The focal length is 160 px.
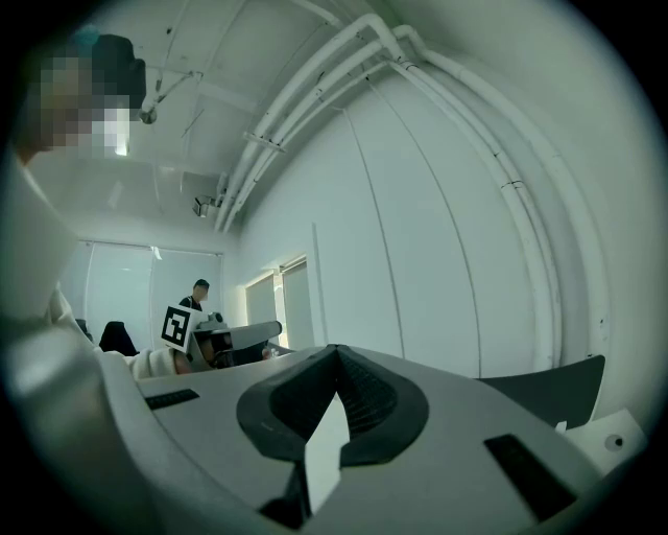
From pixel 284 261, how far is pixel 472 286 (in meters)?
1.513

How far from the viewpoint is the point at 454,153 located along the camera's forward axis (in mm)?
493

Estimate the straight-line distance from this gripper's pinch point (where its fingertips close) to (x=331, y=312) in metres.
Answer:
0.836

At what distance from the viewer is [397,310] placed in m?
0.649

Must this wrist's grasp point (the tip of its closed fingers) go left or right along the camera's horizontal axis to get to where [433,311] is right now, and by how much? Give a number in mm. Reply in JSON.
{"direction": "right", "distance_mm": 388}

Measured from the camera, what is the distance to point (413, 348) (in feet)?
1.899

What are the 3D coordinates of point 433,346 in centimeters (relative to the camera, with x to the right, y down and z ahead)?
(38.7, 31.1, 52.6)

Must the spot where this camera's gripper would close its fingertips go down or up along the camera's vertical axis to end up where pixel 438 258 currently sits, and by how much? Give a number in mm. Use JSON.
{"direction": "up", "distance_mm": 88}

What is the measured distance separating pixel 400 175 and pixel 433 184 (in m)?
0.177

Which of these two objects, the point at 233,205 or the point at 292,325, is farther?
the point at 233,205

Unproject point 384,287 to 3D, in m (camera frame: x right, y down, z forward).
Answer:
(0.223, 0.093, 0.698)

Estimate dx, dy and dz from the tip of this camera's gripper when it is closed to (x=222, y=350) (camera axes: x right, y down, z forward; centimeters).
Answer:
(-16.3, 7.2, 8.5)

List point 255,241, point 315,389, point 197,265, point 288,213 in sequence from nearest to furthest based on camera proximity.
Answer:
point 315,389 → point 288,213 → point 255,241 → point 197,265

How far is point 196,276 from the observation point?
2244 millimetres

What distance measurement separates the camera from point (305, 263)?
142.8 centimetres

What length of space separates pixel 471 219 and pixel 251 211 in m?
2.736

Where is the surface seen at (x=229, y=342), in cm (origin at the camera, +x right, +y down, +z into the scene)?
(-15.9, 11.1, 19.6)

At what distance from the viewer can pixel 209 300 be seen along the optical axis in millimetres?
2279

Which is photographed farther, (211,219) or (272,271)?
(211,219)

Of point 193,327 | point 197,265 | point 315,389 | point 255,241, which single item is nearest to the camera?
point 315,389

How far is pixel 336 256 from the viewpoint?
36.14 inches

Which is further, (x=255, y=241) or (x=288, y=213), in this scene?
(x=255, y=241)

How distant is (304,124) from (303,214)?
33.55 inches

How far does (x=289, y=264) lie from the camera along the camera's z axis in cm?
160.4

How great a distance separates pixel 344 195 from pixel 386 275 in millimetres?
546

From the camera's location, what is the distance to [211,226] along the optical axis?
2.512 meters

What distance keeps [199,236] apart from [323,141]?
2.752 metres
